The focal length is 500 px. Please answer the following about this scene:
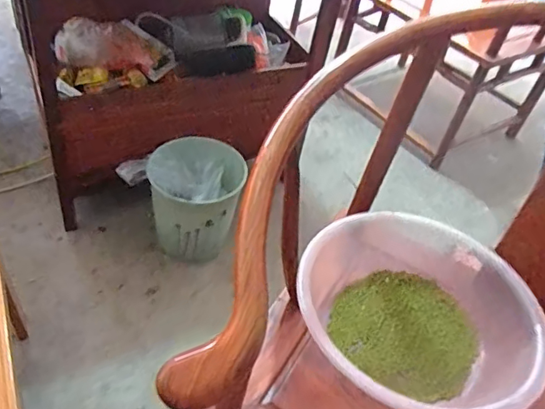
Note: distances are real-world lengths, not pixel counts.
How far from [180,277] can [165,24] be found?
2.057ft

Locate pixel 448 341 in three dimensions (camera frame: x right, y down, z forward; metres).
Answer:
(0.235, 0.187, 0.735)

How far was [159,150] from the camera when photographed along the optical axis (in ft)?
3.816

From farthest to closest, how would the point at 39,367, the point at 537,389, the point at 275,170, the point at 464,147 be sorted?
1. the point at 464,147
2. the point at 39,367
3. the point at 537,389
4. the point at 275,170

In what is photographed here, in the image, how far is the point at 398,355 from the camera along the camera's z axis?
70.7 cm

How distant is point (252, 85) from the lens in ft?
4.000

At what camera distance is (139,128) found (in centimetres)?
113.5

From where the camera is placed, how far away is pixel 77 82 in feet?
3.576

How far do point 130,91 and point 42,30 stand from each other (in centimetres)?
27.2

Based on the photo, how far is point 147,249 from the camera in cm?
124.0

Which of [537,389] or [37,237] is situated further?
[37,237]

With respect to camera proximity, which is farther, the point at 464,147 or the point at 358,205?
the point at 464,147

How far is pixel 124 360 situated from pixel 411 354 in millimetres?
593

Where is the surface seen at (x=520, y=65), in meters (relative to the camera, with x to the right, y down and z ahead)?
(0.684, -0.392, 1.525)

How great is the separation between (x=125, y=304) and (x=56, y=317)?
0.163 metres

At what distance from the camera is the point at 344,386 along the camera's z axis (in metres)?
0.684

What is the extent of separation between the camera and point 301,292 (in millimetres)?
651

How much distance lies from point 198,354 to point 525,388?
15.52 inches

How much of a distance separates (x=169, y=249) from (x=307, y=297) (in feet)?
1.998

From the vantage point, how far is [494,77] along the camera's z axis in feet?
4.808

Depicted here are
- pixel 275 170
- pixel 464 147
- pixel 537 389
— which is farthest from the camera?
pixel 464 147

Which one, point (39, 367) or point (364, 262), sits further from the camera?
point (39, 367)

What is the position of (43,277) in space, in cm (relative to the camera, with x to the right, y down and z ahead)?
(-56.4, 18.1, 116.5)
